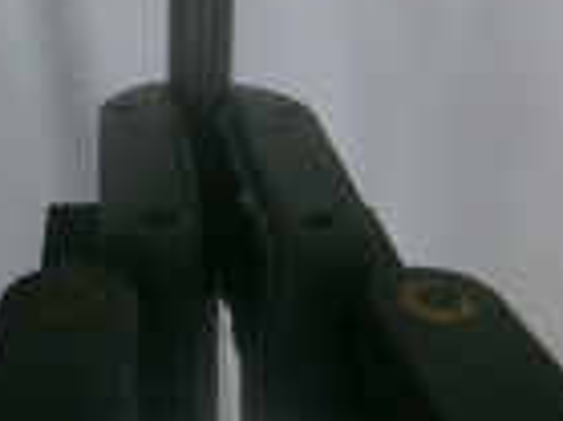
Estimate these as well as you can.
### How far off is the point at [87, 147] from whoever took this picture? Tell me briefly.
About 181 mm.

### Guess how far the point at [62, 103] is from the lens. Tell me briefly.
It's 179 mm away.

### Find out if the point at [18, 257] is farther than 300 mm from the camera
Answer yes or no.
No.

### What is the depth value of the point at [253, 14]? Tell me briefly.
About 185 mm.

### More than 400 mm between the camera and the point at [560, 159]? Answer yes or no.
No.

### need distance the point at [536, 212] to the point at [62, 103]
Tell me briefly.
It comes to 101 mm.

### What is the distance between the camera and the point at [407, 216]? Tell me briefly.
About 191 mm from the camera.

